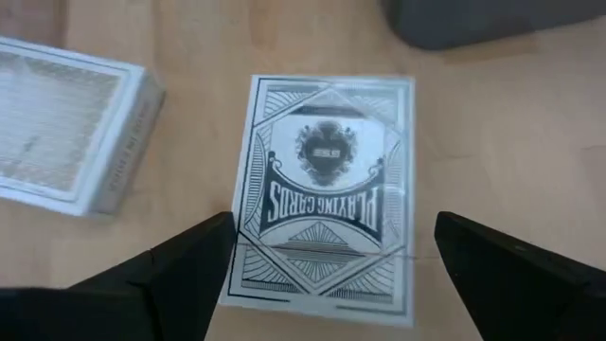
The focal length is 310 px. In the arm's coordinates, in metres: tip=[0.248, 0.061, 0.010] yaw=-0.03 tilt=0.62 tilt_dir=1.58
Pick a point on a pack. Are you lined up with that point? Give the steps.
Pack: pixel (326, 213)
Spot straight below the gripper: (333, 224)
Gap right in the image ≈ -0.003 m
Gap up in the image ≈ 0.005 m
Image right, in the arm's axes = (cos(yaw), sin(yaw)) = (cos(-0.03), sin(-0.03)) = (1.000, -0.030)
Image up, in the arm's axes = (-sin(yaw), cos(yaw)) = (0.030, 1.000)
Move = gap right × image right + gap up × image up = -0.003 × (1.000, -0.030) + 0.005 × (0.030, 1.000) = (-0.003, 0.005) m
Target = tip + move = (0.248, 0.061) + (-0.003, 0.005) = (0.245, 0.066) m
Length of the move = √((-0.003)² + 0.005²) = 0.006 m
Lined up (within 0.02 m)? 0.006 < 0.02, so yes
